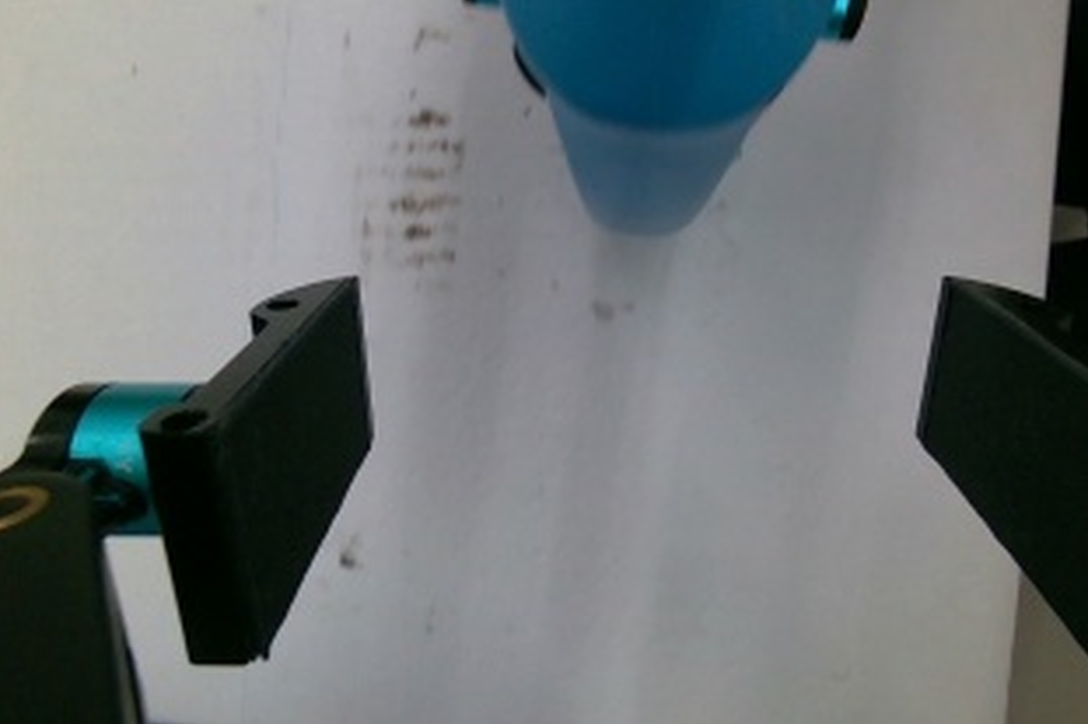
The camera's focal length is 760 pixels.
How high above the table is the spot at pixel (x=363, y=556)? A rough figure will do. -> 0 cm.
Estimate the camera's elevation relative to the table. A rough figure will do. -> 30 cm.
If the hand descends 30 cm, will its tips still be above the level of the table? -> No.
